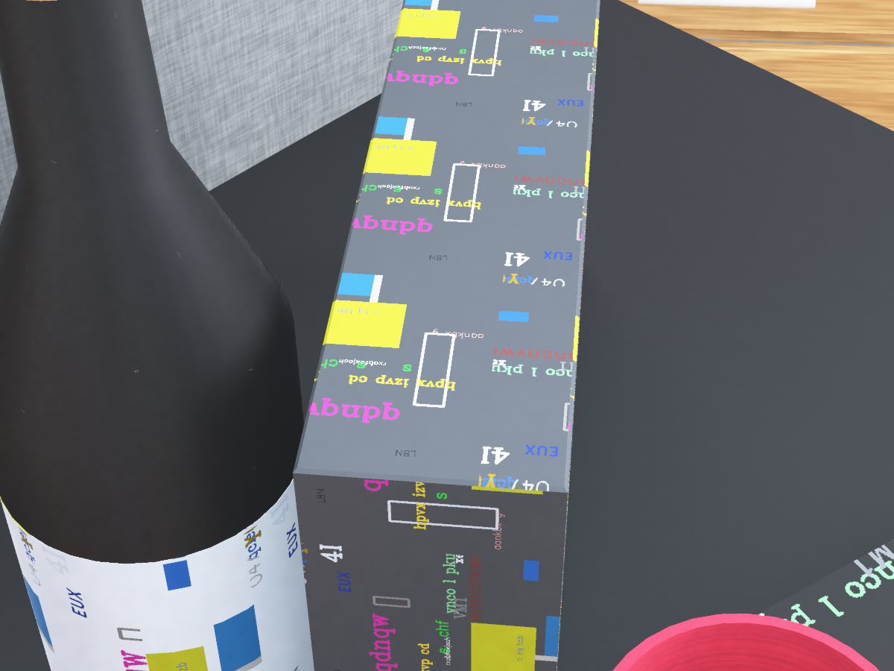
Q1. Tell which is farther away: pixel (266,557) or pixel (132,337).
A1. Pixel (266,557).

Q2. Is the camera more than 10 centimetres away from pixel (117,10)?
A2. Yes.

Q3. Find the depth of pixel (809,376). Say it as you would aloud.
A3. Sixty-three centimetres.

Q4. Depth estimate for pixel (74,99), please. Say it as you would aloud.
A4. Thirty-one centimetres.

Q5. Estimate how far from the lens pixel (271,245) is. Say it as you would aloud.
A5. Sixty-nine centimetres.

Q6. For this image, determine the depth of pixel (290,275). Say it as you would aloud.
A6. Sixty-eight centimetres.

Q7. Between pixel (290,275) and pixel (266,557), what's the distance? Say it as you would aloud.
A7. Thirty centimetres.

